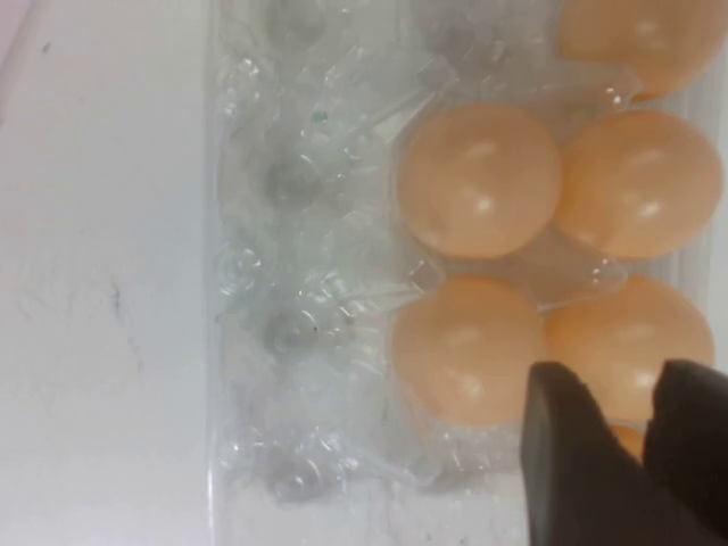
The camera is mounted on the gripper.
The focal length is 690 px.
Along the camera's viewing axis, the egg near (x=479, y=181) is 19.3 centimetres out.
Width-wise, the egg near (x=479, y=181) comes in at 4.8 centimetres.
